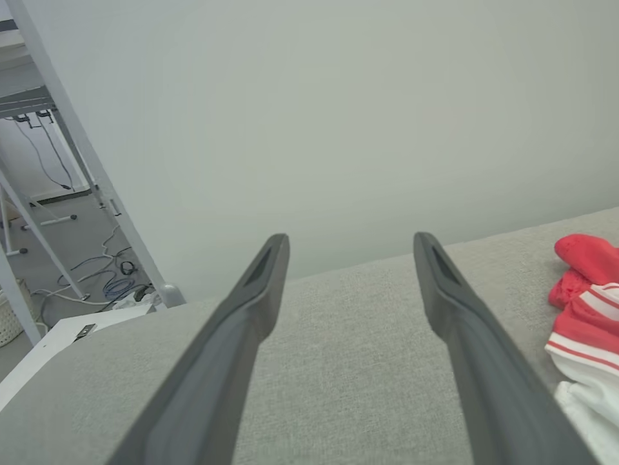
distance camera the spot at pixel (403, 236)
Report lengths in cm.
64.7
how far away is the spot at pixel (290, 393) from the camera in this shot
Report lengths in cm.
27.4
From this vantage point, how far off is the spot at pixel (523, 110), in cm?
50.8
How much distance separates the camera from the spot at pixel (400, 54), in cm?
48.1
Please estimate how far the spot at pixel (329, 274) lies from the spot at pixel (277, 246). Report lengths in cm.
35.1
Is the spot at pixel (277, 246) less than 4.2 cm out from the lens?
no
